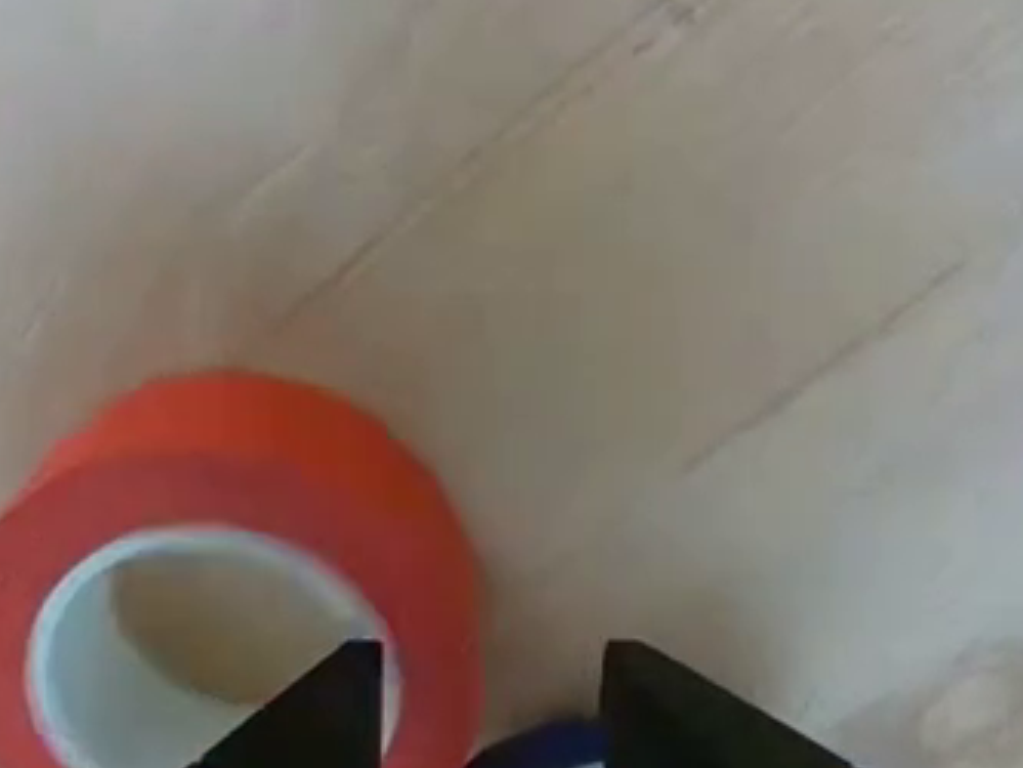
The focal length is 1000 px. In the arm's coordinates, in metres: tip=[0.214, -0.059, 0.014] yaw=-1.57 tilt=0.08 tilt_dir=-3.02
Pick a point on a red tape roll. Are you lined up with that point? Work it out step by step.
Red tape roll: at (216, 600)
Where the gripper would land: (485, 668)
Offset right in the picture: about -0.034 m
Offset up in the picture: about -0.003 m
Picture right, in the arm's axes = (cos(yaw), sin(yaw)) = (cos(-1.57), sin(-1.57)) = (0.001, -1.000)
Picture up, in the arm's axes = (-sin(yaw), cos(yaw)) = (1.000, 0.001)
Move = offset right * picture right + offset up * picture up = -0.034 * (0.001, -1.000) + (-0.003) * (1.000, 0.001) = (-0.003, 0.034) m
Goal = tip + move = (0.214, -0.059) + (-0.003, 0.034) = (0.211, -0.025) m
Length of the move = sqrt((-0.003)^2 + 0.034^2) = 0.034 m
Lined up (within 0.02 m)? 0.034 >= 0.02, so no
